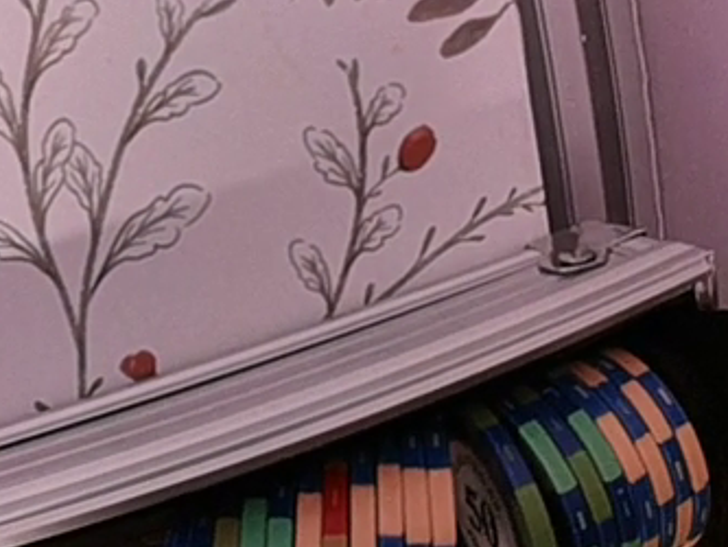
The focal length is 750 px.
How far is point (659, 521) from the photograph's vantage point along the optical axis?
0.323 ft

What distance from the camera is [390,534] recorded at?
0.307ft

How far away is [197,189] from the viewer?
110mm

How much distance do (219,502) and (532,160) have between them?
7.8 centimetres

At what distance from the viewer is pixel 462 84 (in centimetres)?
12.1

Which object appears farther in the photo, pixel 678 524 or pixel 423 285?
pixel 423 285

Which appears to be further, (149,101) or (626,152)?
(626,152)

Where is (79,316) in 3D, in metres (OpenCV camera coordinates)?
(-0.043, 0.007, 0.108)

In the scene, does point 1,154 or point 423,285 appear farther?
point 423,285

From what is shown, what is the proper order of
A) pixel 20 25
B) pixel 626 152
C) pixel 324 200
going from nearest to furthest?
pixel 20 25
pixel 324 200
pixel 626 152

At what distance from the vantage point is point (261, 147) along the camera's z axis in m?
0.112

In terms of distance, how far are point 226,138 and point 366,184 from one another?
0.024 meters

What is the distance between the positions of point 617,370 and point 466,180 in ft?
0.136

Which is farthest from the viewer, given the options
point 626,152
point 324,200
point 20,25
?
point 626,152

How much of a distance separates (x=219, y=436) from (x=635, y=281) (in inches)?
2.44

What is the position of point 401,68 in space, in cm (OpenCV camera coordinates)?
(0.6, -3.3, 11.7)

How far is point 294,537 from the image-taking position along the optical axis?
3.70 inches

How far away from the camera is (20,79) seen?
0.097 metres

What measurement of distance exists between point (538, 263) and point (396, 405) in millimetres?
41

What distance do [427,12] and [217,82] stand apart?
3.6 centimetres

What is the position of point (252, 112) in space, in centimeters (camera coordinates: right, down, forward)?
(-1.7, -2.4, 11.0)

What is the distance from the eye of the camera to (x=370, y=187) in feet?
0.392

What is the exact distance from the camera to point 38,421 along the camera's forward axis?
0.108m
